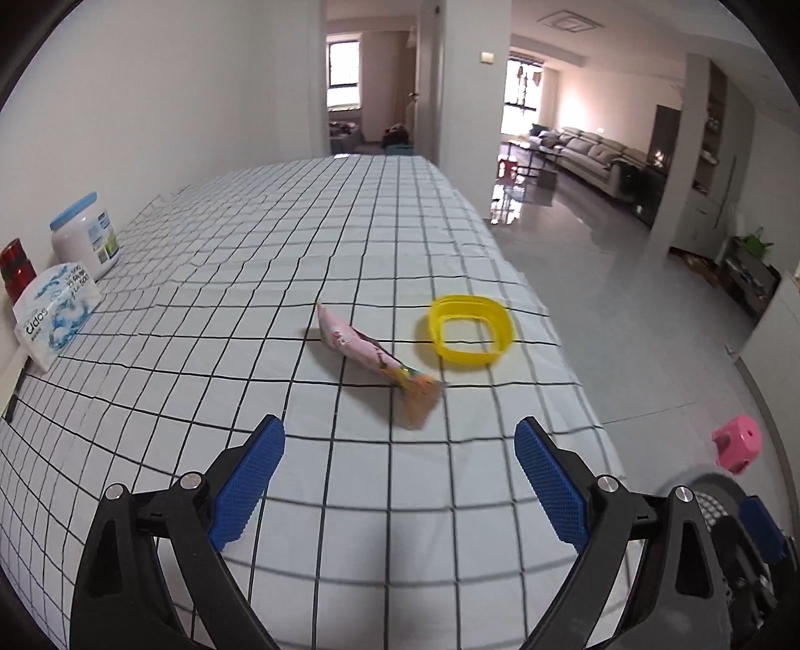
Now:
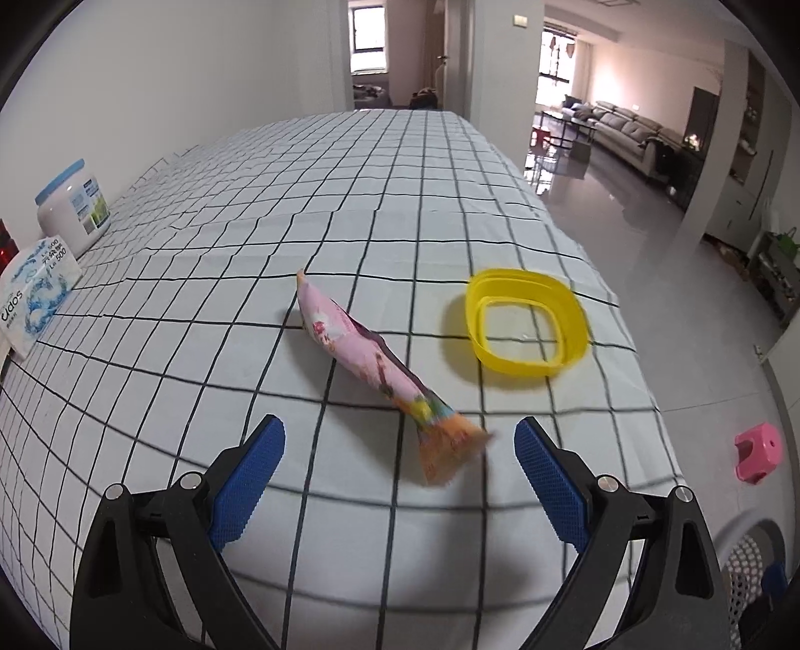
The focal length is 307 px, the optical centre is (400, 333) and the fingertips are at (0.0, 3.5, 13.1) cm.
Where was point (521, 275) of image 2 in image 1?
[469, 299]
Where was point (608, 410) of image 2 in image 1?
[533, 383]
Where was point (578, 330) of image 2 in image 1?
[509, 333]
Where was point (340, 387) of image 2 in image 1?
[350, 374]
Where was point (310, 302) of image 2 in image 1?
[328, 319]
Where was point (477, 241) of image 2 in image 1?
[438, 276]
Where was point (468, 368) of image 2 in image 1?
[432, 360]
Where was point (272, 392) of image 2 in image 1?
[303, 380]
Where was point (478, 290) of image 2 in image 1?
[439, 310]
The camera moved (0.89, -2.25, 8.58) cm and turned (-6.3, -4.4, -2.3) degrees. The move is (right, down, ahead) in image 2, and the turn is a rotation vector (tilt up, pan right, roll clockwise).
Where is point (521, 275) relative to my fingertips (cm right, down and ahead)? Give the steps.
Match in image 1: (469, 299)
Lens distortion: too large to triangulate
Depth ≈ 18.1 cm
Right of the camera ≈ 7.6 cm
Down from the camera ≈ -3.7 cm
From the fingertips = (right, down, depth) − fingertips = (7.6, -3.7, 18.1) − (0.0, 3.5, 13.1) = (7.6, -7.2, 5.0) cm
Between the fingers? no
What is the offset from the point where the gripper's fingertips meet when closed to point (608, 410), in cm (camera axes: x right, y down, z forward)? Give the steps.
Match in image 1: (533, 383)
Lens distortion: too large to triangulate
Depth ≈ 13.7 cm
Right of the camera ≈ 11.5 cm
Down from the camera ≈ 4.2 cm
From the fingertips = (right, down, depth) − fingertips = (11.5, 4.2, 13.7) − (0.0, 3.5, 13.1) = (11.5, 0.7, 0.6) cm
Between the fingers? no
